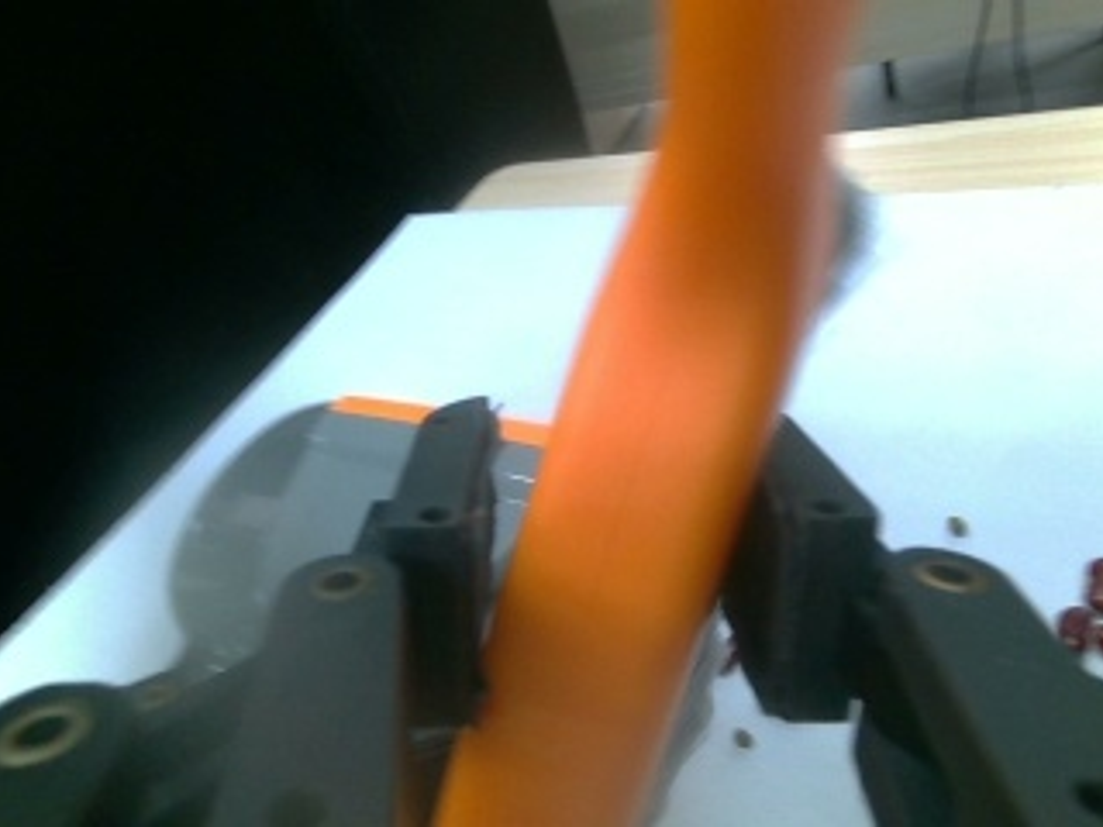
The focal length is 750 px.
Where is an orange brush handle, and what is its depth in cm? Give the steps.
Location: (715, 280)
Opposite edges: (567, 390), (763, 447)
Size in pixels = √((763 − 567)² + (447 − 390)²) = 204 px
True size ≈ 2.2 cm
Distance = focal length × true size / size in pixels = 750 × 2.2 / 204 = 8.1 cm
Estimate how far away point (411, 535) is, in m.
0.074
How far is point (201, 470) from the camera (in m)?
0.419
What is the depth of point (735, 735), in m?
0.211
